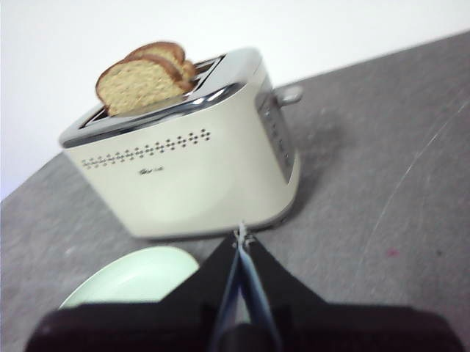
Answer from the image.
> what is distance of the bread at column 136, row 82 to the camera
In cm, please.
34.7
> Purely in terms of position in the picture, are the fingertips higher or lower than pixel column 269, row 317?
Higher.
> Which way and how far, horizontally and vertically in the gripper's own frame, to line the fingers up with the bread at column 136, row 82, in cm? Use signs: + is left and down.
10.8, -3.7
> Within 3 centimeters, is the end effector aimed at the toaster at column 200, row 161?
No.
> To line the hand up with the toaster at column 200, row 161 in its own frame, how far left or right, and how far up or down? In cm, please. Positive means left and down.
4.1, 3.7
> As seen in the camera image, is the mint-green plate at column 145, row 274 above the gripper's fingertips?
No.
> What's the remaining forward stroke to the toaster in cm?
20.5
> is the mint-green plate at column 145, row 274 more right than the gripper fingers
No.
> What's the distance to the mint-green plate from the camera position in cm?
40.7
